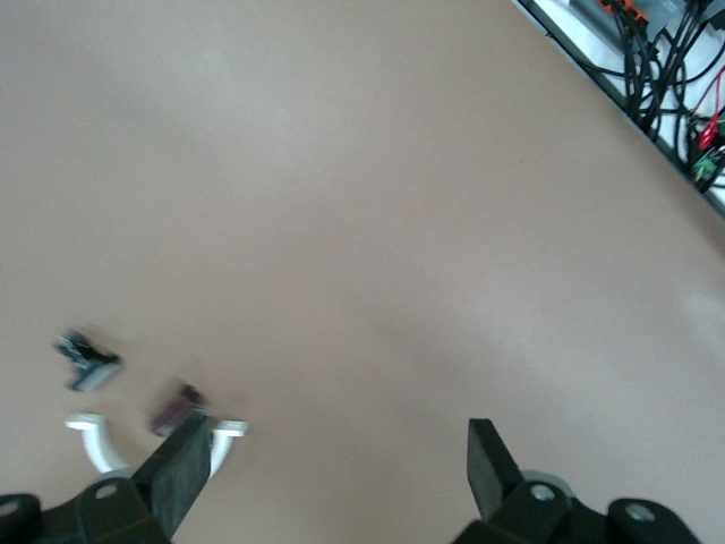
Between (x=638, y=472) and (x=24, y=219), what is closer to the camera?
(x=24, y=219)

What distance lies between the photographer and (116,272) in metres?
0.503

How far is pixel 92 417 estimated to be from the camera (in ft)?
1.714

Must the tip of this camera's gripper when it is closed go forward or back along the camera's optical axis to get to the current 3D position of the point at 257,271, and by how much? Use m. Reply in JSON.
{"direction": "forward", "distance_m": 0.347}

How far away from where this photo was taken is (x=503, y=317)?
1.760 feet

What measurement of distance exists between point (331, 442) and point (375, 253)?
0.245 metres

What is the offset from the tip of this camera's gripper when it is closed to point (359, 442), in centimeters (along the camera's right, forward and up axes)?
(0.2, 38.8, -14.7)

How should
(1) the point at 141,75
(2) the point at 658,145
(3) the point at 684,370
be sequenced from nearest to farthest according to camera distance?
(1) the point at 141,75
(2) the point at 658,145
(3) the point at 684,370

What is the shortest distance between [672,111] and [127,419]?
742 millimetres

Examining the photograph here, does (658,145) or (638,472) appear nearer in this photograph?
(658,145)

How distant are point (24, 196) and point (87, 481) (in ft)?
1.150

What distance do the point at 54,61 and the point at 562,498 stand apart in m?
0.595

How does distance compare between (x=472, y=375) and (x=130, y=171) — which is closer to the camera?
(x=130, y=171)

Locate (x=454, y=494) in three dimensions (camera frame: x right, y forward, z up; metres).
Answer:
(0.116, 0.572, -0.285)

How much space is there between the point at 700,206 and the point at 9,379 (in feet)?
2.803

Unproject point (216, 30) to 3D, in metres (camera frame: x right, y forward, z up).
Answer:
(-0.160, 0.468, 0.265)

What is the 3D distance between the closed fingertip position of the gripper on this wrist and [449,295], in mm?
382

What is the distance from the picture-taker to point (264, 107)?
0.483 m

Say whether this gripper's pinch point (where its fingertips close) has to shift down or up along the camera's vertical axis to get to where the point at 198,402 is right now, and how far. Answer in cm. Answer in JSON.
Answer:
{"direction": "down", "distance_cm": 9.0}

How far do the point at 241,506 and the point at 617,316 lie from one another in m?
0.533

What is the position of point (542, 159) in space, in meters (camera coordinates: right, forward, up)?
(0.205, 0.508, 0.137)

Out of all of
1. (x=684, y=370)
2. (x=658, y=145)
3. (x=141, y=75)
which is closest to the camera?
(x=141, y=75)

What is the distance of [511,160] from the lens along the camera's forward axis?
0.506 metres

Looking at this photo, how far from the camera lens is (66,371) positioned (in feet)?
1.702

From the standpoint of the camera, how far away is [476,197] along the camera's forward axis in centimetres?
51.1

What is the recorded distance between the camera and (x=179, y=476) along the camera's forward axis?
12.6 cm

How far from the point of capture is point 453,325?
53.4cm
